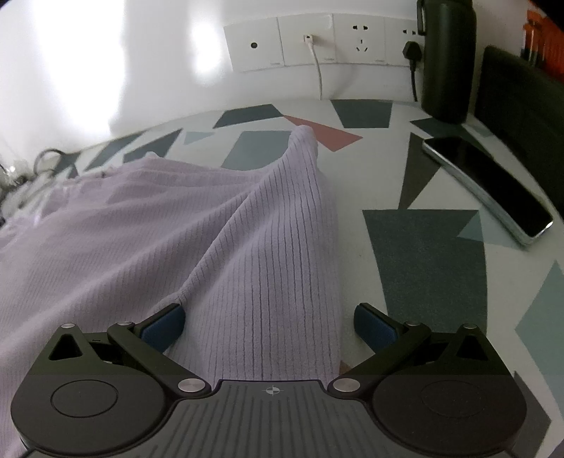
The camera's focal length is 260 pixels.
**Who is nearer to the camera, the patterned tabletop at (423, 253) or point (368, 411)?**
Comparing the patterned tabletop at (423, 253) with point (368, 411), the nearer to the camera is point (368, 411).

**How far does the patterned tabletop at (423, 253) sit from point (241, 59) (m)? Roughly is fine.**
The distance separating point (241, 59) and the patterned tabletop at (423, 253) is roughly 0.39 m.

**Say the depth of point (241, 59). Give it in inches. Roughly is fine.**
Point (241, 59) sits 14 in from the camera.

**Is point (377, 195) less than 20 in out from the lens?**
yes

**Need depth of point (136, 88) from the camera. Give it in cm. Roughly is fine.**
The z-distance from the camera to point (136, 88) is 39 cm.

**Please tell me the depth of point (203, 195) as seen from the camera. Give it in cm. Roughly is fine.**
The z-distance from the camera to point (203, 195) is 21 cm.

